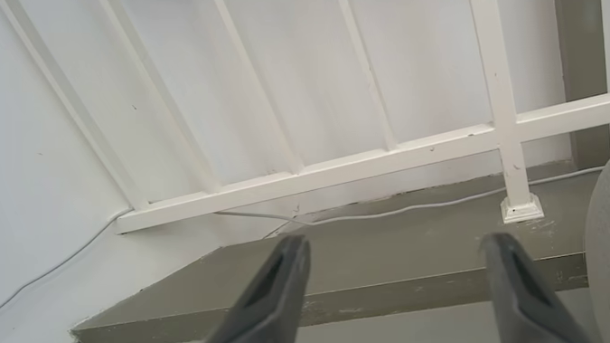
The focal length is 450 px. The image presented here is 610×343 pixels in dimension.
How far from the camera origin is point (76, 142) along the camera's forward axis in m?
1.01

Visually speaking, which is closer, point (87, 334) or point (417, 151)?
point (417, 151)

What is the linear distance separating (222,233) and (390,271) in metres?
0.53

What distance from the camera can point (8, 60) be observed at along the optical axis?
3.104ft

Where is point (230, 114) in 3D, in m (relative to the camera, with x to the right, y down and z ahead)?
(-0.174, -0.136, 1.150)

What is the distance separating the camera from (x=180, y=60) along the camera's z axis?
3.567ft

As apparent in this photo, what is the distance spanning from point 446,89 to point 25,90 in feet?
2.78

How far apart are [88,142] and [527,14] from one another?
94.4cm

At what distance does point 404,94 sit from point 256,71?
35.9cm

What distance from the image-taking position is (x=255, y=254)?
1.07 m

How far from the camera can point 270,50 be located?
1.05 metres

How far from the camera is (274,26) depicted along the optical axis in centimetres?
102.6

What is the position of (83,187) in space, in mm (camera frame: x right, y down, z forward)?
(-464, 39, 1031)

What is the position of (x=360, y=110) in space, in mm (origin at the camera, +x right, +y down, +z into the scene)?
(132, -140, 1046)

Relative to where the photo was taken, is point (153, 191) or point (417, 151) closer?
point (417, 151)

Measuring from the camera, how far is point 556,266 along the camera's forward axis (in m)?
0.65

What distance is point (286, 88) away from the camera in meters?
1.08

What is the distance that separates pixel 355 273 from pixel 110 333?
0.59 m

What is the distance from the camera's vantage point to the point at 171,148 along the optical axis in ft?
3.57

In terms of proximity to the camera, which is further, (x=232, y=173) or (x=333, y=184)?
(x=232, y=173)

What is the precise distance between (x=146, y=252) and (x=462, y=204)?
0.74 m
